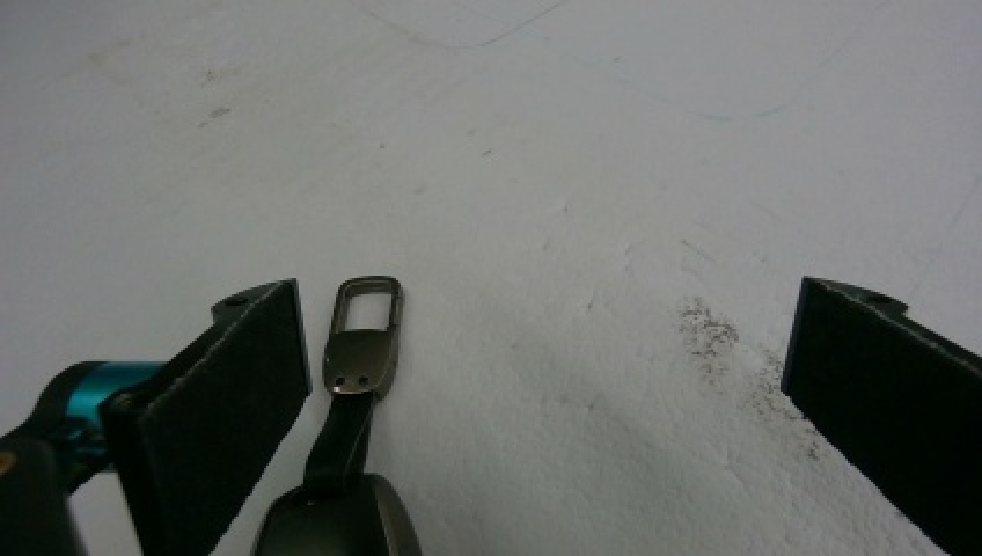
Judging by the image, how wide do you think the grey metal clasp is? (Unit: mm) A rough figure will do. That'd be about 22 mm.
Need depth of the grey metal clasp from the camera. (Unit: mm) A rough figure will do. I'd say 147 mm.
